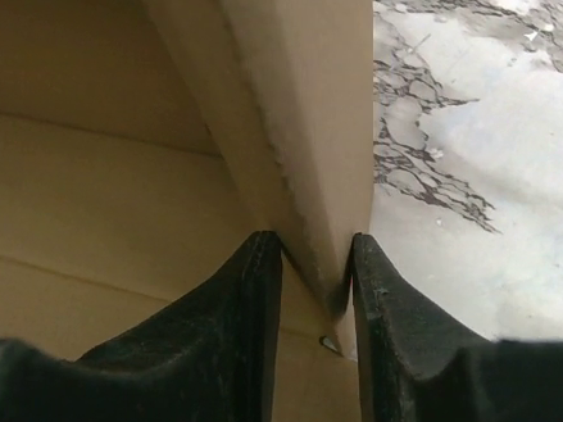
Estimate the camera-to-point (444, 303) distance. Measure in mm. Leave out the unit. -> 190
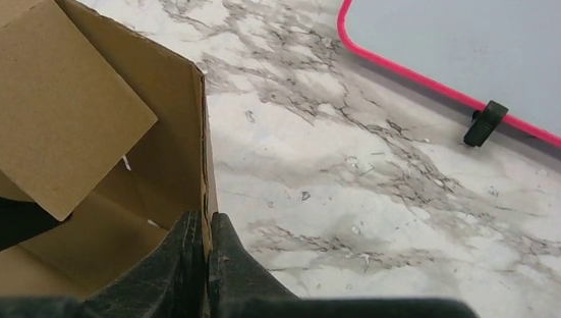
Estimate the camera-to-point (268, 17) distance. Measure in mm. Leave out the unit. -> 407
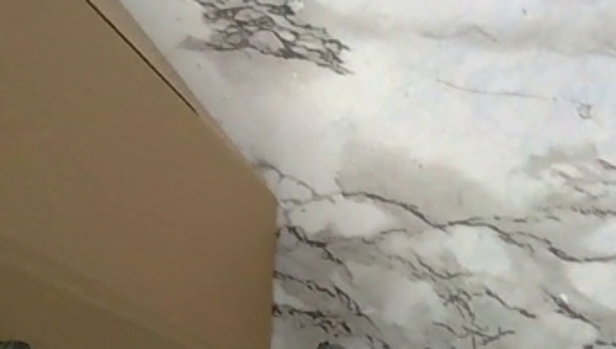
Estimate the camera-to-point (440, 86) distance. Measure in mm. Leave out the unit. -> 271
